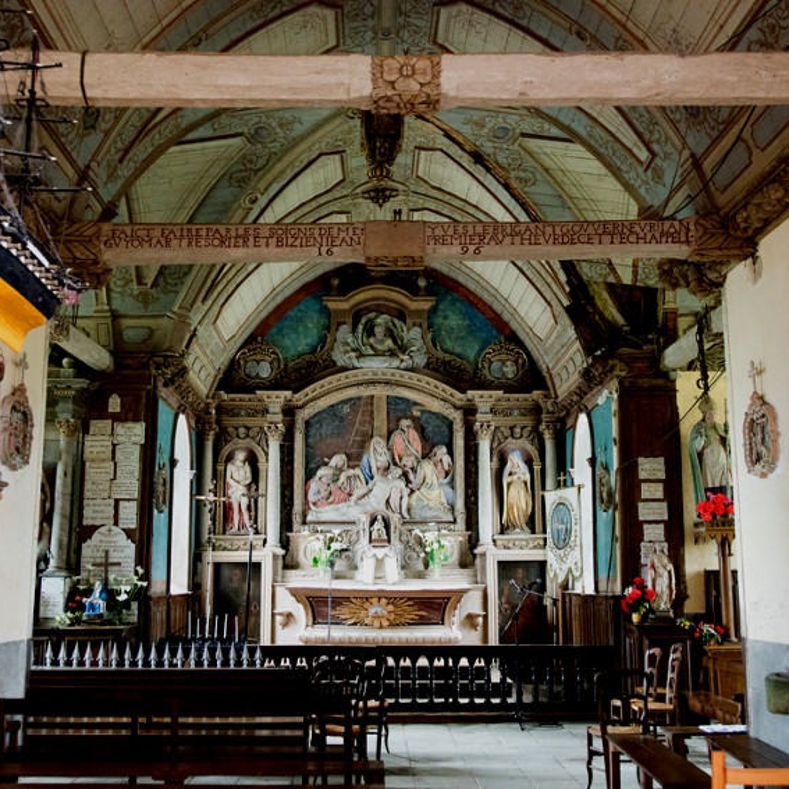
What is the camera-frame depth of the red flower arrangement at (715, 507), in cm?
975.8
